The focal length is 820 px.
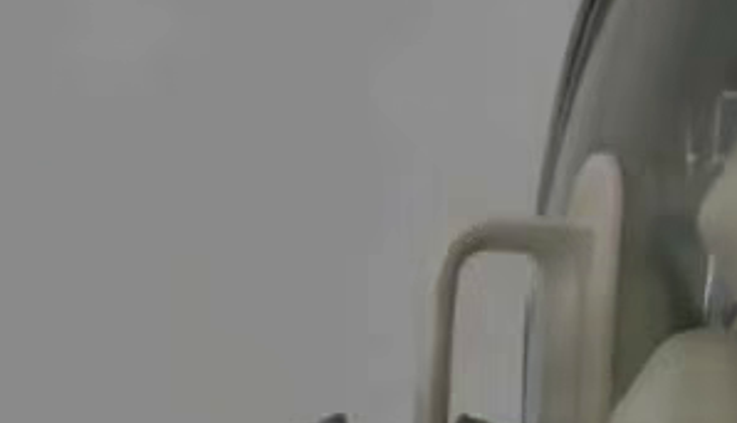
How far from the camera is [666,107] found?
0.292 meters

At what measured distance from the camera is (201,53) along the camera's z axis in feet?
1.679

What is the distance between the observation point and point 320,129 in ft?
1.691

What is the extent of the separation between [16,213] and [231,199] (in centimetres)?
12.7

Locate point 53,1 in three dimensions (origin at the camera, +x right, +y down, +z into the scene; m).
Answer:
(-0.194, -0.129, 0.503)

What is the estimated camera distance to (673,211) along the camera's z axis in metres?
0.311

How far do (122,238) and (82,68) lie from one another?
10.8cm

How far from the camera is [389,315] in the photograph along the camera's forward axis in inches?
20.08

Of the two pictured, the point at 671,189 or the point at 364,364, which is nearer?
the point at 671,189

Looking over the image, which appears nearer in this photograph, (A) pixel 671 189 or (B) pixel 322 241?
(A) pixel 671 189

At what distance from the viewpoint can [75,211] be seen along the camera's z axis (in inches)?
19.35

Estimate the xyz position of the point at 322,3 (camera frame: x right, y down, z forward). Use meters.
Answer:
(-0.029, -0.132, 0.523)

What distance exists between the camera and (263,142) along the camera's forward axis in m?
0.511

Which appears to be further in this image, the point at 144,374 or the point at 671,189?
the point at 144,374

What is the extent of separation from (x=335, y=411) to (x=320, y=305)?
0.217 feet

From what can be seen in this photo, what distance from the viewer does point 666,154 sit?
30.2 cm

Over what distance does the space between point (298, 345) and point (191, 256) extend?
0.279 ft
